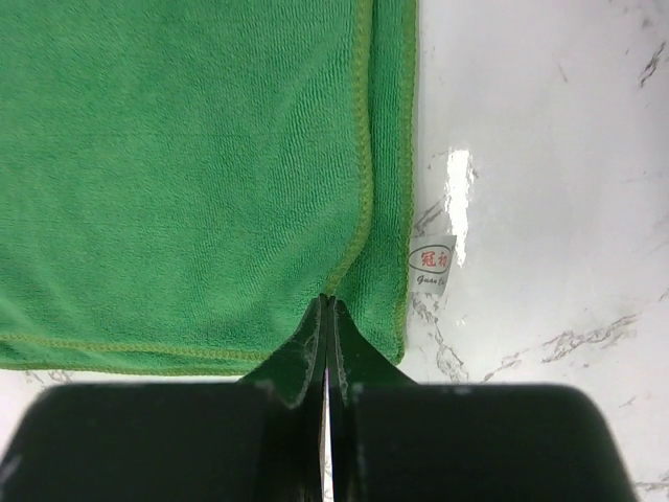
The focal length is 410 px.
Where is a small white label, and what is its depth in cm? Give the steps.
Pixel: (431, 253)
Edge pixels: (427, 292), (434, 235)
Apparent size = √((434 - 427)² + (292 - 235)²) = 57 px
True size ≈ 2.5 cm
Depth = focal length · true size / apparent size = 410 · 2.5 / 57 = 18.0 cm
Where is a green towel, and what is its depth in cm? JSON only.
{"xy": [205, 154], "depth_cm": 16.2}
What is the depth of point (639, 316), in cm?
16.6
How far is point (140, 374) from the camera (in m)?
0.21
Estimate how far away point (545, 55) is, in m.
0.14
